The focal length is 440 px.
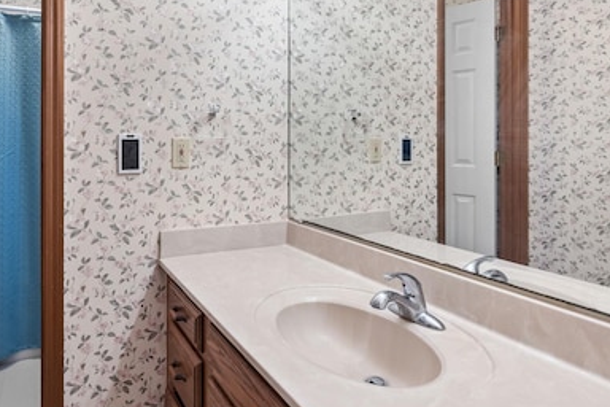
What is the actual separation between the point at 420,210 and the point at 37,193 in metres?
2.07

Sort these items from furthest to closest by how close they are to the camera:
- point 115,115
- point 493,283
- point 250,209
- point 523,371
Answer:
point 250,209, point 115,115, point 493,283, point 523,371

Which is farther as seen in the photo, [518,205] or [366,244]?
[366,244]

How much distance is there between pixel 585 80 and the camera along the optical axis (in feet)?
3.08

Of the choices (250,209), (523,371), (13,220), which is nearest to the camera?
(523,371)

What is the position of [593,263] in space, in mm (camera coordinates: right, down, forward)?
(561, 109, 977)

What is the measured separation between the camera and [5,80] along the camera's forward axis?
212 centimetres

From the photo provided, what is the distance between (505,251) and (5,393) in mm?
2256

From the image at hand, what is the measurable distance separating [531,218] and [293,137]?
94 cm

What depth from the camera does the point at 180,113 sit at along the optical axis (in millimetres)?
1535

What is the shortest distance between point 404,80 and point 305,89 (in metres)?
0.46

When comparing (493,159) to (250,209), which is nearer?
(493,159)

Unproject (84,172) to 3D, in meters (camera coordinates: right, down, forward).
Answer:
(-0.74, -0.10, 1.38)

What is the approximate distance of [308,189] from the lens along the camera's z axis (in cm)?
173

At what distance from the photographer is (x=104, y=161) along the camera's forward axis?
1.41 metres

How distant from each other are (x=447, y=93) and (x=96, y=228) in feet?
3.86

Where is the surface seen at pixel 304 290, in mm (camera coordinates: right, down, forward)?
(-12, 239, 1291)

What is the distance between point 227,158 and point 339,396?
43.0 inches

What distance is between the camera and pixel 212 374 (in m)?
1.14

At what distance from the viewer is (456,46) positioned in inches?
47.0

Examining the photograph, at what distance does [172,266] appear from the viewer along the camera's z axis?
146cm

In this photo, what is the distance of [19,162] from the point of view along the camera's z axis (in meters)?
2.22

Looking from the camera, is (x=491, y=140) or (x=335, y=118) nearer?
(x=491, y=140)
